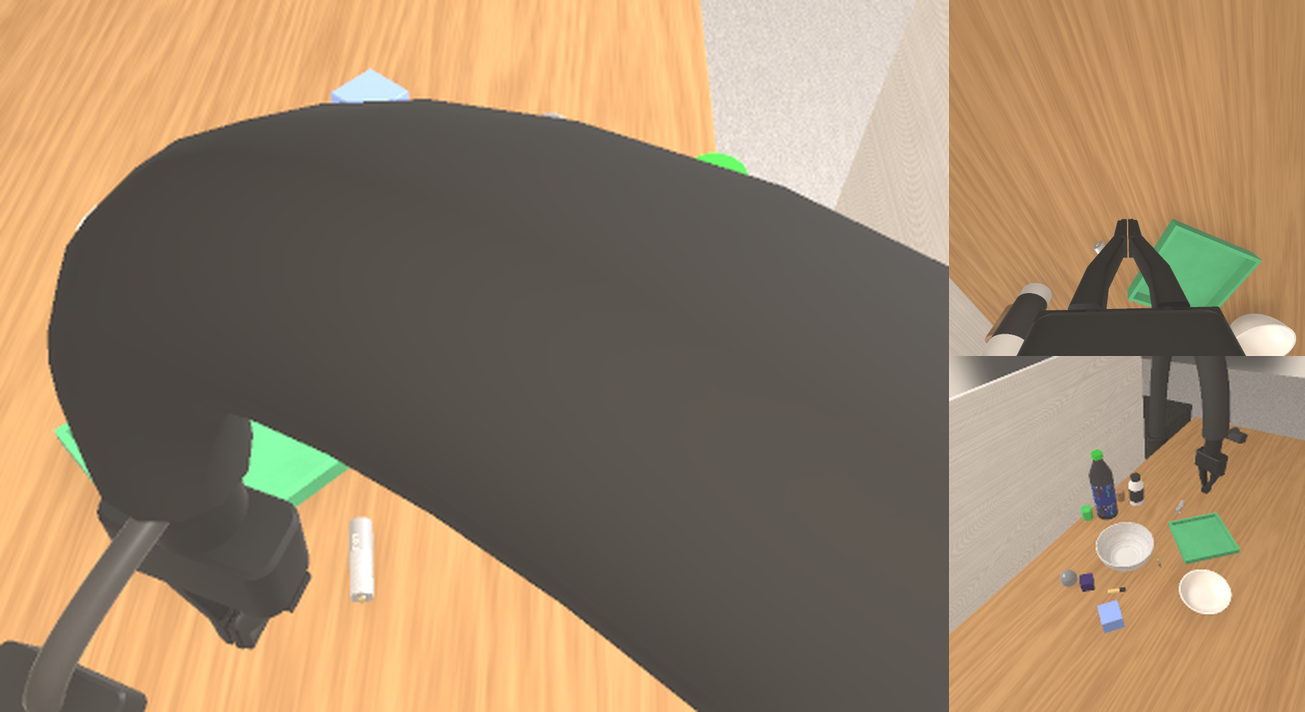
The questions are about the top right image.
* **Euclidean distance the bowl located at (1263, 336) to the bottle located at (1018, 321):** 417 mm
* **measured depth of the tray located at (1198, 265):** 218 mm
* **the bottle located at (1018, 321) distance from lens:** 177 mm
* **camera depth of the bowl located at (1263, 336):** 264 mm
